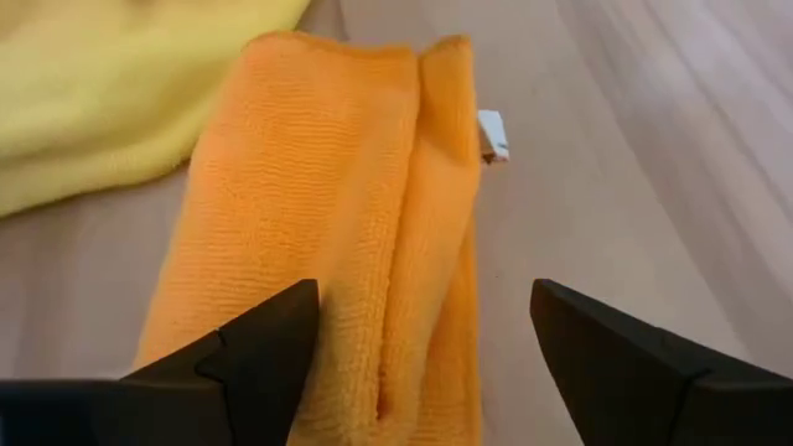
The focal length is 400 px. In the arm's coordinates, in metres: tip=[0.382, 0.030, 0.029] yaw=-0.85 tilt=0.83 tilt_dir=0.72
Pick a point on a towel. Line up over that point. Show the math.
Towel: pixel (335, 223)
Going straight down, the gripper lands at: (432, 296)
Gap right in the picture: about -0.030 m
Gap up in the picture: about 0.025 m
Picture right, in the arm's axes = (cos(yaw), sin(yaw)) = (cos(-0.85), sin(-0.85)) = (0.660, -0.751)
Picture up, in the arm's axes = (-sin(yaw), cos(yaw)) = (0.751, 0.660)
Move = gap right * picture right + gap up * picture up = -0.030 * (0.660, -0.751) + 0.025 * (0.751, 0.660) = (-0.001, 0.039) m
Target = tip + move = (0.382, 0.030) + (-0.001, 0.039) = (0.381, 0.069) m
Length of the move = sqrt((-0.001)^2 + 0.039^2) = 0.039 m
Already lined up (within 0.02 m)? 0.039 >= 0.02, so no
